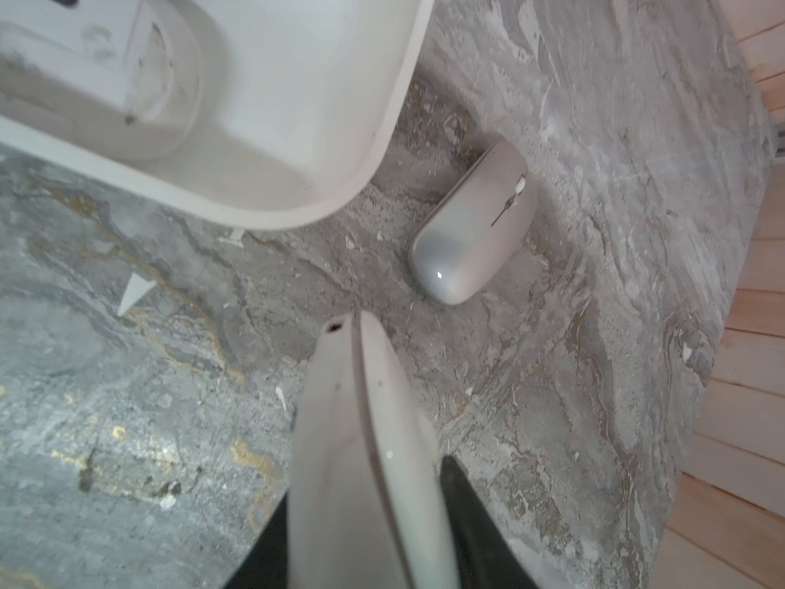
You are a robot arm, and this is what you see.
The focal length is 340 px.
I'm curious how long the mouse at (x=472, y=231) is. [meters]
0.103
